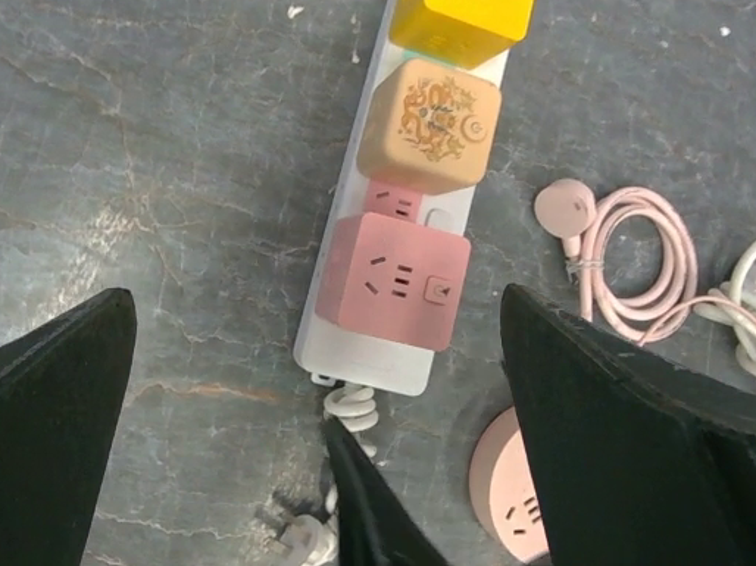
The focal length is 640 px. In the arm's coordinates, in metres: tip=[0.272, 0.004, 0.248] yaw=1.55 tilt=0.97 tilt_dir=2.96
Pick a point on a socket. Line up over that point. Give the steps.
Socket: at (397, 262)
Going straight down, the gripper lands at: (228, 283)
Gap right in the picture ≈ 0.075 m
Gap up in the picture ≈ 0.012 m
Picture right, in the arm's axes = (cos(yaw), sin(yaw)) = (cos(1.55), sin(1.55)) = (0.021, 1.000)
Picture up, in the arm's axes = (-sin(yaw), cos(yaw)) = (-1.000, 0.021)
Move = gap right × picture right + gap up × picture up = 0.075 × (0.021, 1.000) + 0.012 × (-1.000, 0.021) = (-0.010, 0.075) m
New position = tip + move = (0.272, 0.004) + (-0.010, 0.075) = (0.262, 0.079) m
Distance to move = √((-0.010)² + 0.075²) = 0.076 m
Lined up before moving (within 0.02 m)? 0.076 ≥ 0.02, so no
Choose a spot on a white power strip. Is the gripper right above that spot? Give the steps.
White power strip: at (341, 355)
Going straight down, the gripper lands at: (228, 283)
Gap right in the picture ≈ 0.062 m
Gap up in the picture ≈ -0.041 m
Picture right, in the arm's axes = (cos(yaw), sin(yaw)) = (cos(1.55), sin(1.55)) = (0.021, 1.000)
Picture up, in the arm's axes = (-sin(yaw), cos(yaw)) = (-1.000, 0.021)
Move = gap right × picture right + gap up × picture up = 0.062 × (0.021, 1.000) + (-0.041) × (-1.000, 0.021) = (0.042, 0.061) m
New position = tip + move = (0.272, 0.004) + (0.042, 0.061) = (0.314, 0.065) m
Distance to move = √(0.042² + 0.061²) = 0.074 m
Lined up (within 0.02 m)? 0.074 ≥ 0.02, so no
